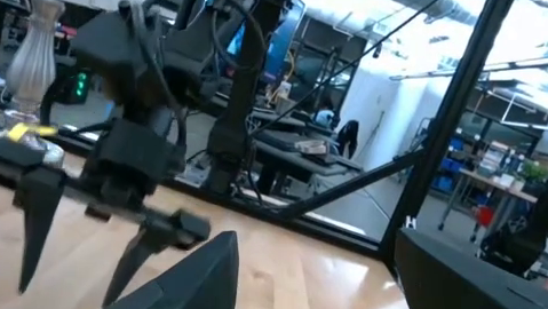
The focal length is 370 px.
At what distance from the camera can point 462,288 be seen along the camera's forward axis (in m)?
0.071

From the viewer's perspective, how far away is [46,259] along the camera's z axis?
0.369 m

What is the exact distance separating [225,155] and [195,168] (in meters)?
0.104

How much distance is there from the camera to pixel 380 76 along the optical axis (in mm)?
4263

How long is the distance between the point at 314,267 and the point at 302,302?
0.395 ft

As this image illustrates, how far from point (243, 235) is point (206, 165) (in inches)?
9.32

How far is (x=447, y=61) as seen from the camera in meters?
4.168

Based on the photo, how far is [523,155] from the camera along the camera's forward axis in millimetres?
4329

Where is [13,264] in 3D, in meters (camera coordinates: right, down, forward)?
(-0.245, 0.104, 0.344)

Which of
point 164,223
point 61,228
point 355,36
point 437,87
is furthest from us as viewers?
point 355,36

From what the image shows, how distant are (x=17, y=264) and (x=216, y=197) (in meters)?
0.371

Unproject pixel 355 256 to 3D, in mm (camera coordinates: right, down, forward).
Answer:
(152, 192, 681)

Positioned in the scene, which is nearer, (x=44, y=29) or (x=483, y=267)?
(x=483, y=267)

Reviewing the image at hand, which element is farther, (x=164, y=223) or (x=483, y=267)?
(x=164, y=223)

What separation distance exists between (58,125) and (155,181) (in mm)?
580

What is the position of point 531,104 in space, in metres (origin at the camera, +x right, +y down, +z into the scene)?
(3.094, -0.598, 4.403)

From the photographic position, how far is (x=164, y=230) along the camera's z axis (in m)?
0.319

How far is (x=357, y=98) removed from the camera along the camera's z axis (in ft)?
14.241

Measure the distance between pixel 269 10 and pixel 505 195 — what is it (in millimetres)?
4009

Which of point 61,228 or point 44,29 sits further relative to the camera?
point 44,29

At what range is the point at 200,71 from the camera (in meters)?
0.397

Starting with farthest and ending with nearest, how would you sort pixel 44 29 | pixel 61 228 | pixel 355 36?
1. pixel 355 36
2. pixel 44 29
3. pixel 61 228

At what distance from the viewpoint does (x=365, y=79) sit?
4.303 metres
